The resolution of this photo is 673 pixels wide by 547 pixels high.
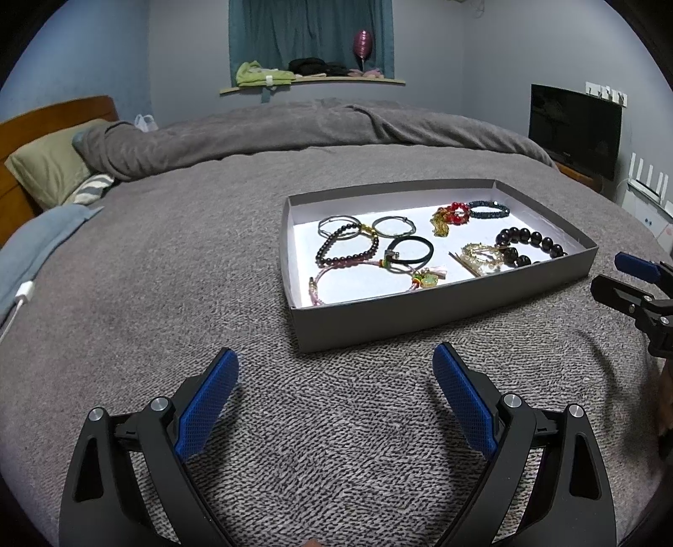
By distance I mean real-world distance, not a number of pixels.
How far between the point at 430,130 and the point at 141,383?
0.874m

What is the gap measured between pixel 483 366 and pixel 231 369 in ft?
0.436

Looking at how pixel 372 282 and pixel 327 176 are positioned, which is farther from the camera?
pixel 327 176

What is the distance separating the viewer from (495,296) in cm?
14.6

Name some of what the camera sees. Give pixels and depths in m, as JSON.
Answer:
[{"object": "blanket", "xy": [168, 274], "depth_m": 0.223}]

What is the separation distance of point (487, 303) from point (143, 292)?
0.291 meters

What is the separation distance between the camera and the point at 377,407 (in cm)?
11.4

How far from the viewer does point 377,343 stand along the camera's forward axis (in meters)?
0.147

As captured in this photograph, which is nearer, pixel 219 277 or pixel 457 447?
pixel 457 447

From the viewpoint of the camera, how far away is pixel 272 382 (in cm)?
12.8

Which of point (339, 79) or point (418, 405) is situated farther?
point (339, 79)

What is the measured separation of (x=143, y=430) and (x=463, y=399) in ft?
0.348

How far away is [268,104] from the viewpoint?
108.2 centimetres

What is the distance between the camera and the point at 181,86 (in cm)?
146.1

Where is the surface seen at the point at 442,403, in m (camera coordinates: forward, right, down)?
(0.110, 0.053, 0.062)

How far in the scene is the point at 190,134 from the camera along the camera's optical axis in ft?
2.225

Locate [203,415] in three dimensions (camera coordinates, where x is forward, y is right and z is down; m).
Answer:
(0.073, -0.047, 0.048)

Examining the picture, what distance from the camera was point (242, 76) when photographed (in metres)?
1.571
